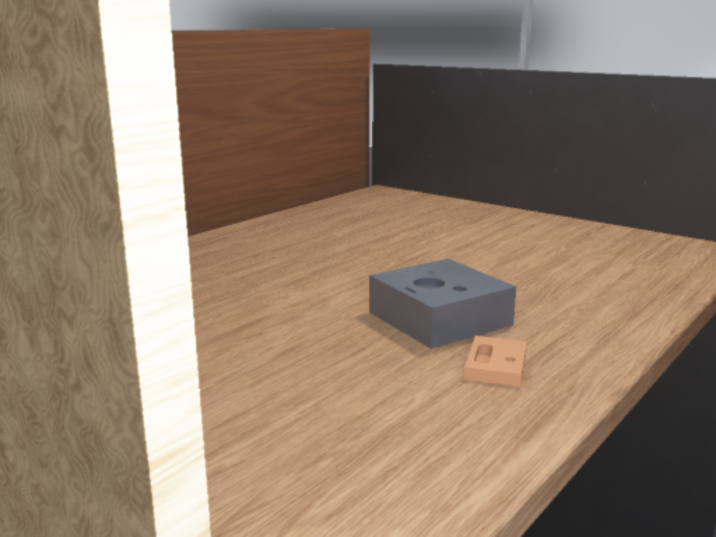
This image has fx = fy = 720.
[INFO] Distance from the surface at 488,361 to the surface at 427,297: 93 millimeters
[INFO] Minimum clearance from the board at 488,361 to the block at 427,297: 20 millimeters
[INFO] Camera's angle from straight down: 71 deg
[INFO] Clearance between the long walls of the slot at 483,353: 15 millimeters
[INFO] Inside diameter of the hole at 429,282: 34 millimeters
